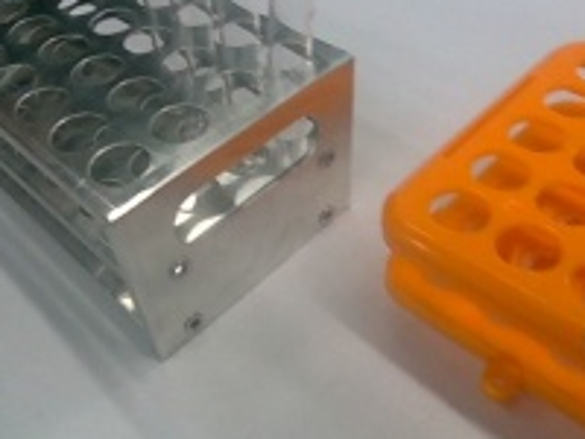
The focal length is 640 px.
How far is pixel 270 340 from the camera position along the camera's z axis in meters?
0.227

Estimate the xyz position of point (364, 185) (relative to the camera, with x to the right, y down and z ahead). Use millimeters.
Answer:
(30, -14, 277)

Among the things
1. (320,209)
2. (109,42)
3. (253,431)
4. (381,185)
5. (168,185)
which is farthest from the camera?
(381,185)

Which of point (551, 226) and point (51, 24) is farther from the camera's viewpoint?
point (51, 24)

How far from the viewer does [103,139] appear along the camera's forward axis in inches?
7.60

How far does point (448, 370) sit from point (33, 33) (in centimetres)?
19.7

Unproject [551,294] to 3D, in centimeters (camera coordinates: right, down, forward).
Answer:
(6.8, 2.0, 17.6)

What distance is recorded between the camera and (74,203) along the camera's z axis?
19.5 cm

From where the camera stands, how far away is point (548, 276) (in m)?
0.179

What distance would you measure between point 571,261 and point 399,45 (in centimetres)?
19.5

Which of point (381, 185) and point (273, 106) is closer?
point (273, 106)

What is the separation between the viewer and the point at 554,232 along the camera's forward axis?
189 millimetres

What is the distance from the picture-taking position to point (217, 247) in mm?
213

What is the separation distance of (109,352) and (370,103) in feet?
0.563

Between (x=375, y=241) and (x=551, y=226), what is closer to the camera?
(x=551, y=226)

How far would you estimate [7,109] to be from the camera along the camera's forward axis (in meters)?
0.208

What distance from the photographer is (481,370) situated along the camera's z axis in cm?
21.6

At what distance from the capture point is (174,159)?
0.607 feet

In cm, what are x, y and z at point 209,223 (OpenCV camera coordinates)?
(-2.7, 0.1, 20.6)

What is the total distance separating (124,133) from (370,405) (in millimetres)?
118

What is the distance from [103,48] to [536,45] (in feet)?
0.731

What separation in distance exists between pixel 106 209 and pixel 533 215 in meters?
0.124

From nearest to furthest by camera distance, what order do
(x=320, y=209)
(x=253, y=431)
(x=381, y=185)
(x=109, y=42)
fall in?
(x=253, y=431), (x=109, y=42), (x=320, y=209), (x=381, y=185)
